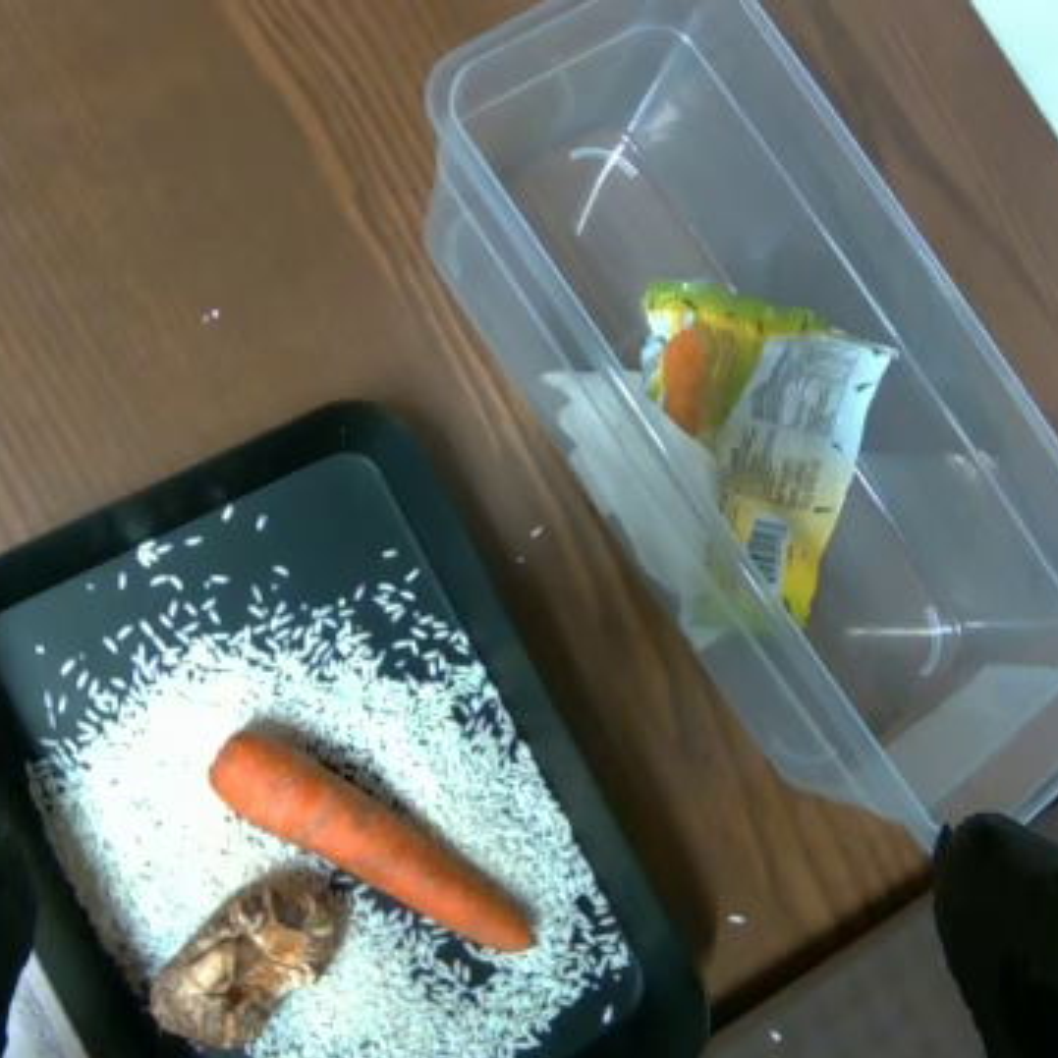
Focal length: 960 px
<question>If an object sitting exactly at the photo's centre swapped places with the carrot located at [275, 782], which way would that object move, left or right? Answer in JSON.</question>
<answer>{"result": "left"}</answer>
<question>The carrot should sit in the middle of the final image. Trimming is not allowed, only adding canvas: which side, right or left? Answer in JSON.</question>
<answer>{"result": "left"}</answer>
